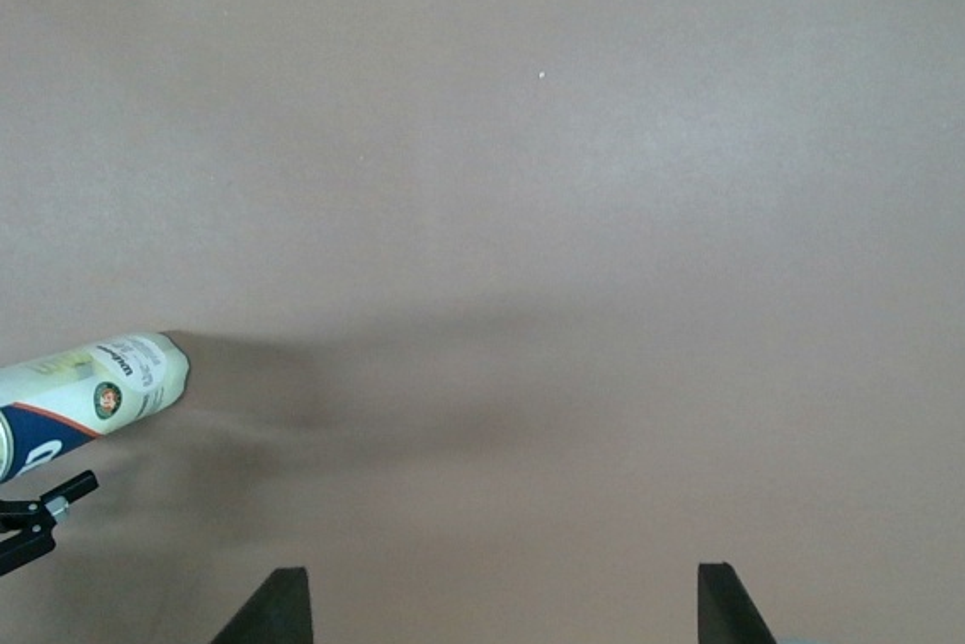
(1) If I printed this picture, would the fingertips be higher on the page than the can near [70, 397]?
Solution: No.
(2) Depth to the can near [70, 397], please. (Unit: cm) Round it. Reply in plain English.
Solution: About 45 centimeters.
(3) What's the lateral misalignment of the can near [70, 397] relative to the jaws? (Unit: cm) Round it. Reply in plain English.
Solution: 32 centimeters to the left, approximately.
